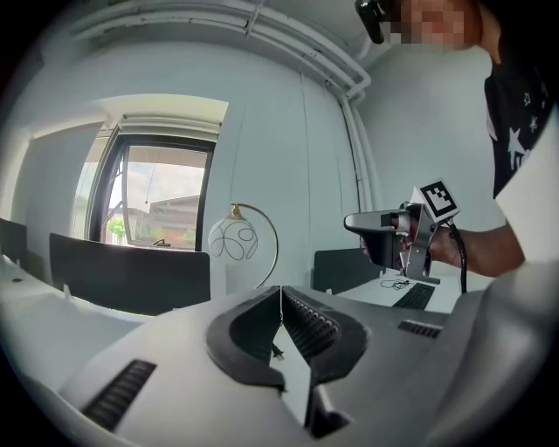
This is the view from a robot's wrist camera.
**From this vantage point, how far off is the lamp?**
11.3 in

